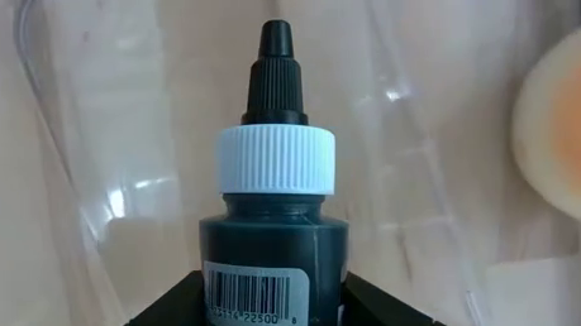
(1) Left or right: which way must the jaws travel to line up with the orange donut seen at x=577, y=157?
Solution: Looks like right.
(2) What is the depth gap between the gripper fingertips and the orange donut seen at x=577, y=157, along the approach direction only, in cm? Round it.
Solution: 7 cm or so.
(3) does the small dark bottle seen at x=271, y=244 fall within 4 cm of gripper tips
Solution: Yes
